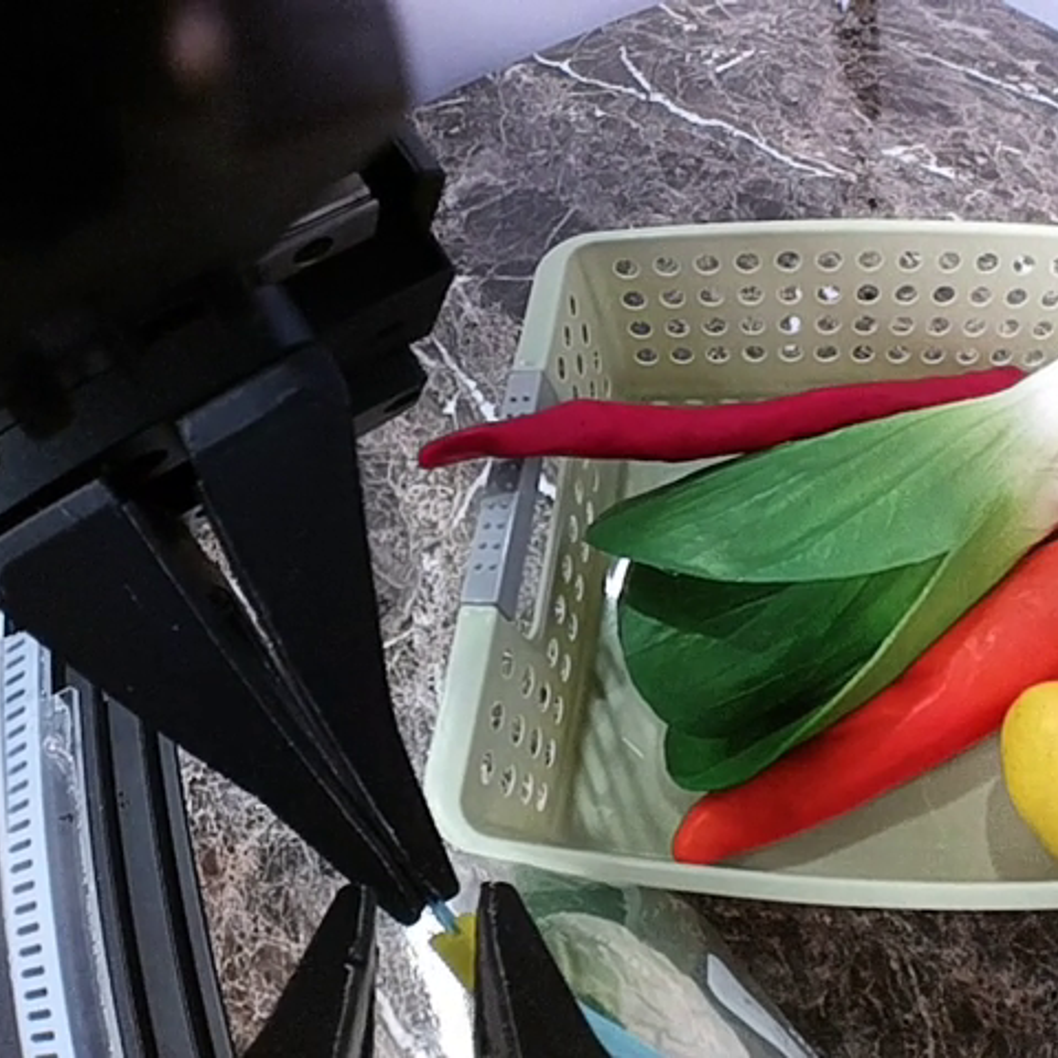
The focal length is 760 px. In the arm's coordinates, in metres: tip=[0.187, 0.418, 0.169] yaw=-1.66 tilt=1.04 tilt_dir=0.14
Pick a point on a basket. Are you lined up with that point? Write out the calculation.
Basket: pixel (545, 772)
Where the gripper would land if lowered vertically: (426, 913)
Error right in the image ≈ -0.011 m (measured parallel to the ground, though from here the point appears right of the landing spot)
Error up in the image ≈ 0.049 m
Image right, in the arm's axes = (cos(yaw), sin(yaw)) = (cos(-1.66), sin(-1.66)) = (-0.089, -0.996)
Image up, in the arm's axes = (-sin(yaw), cos(yaw)) = (0.996, -0.089)
Move = error right · image right + error up · image up = -0.011 · (-0.089, -0.996) + 0.049 · (0.996, -0.089) = (0.050, 0.007) m
Goal = tip + move = (0.187, 0.418) + (0.050, 0.007) = (0.237, 0.425) m
Length of the move = √(0.050² + 0.007²) = 0.050 m
Lined up (within 0.02 m)? 0.050 ≥ 0.02, so no
